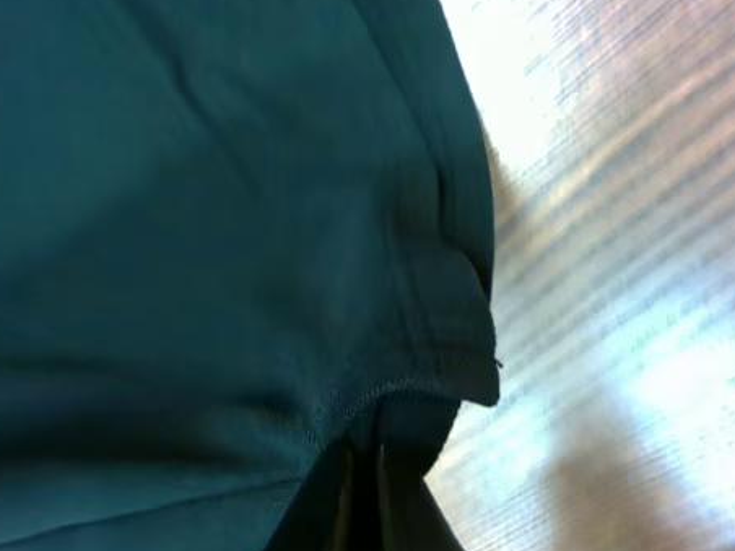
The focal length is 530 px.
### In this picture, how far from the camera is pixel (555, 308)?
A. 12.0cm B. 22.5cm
B

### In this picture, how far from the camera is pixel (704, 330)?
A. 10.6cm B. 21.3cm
B

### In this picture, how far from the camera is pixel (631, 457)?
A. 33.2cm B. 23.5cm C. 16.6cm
B

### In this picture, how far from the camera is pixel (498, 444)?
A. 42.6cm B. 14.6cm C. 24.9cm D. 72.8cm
C

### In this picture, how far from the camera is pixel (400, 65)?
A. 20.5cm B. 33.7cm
A

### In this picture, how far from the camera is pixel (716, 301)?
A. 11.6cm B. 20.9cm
B

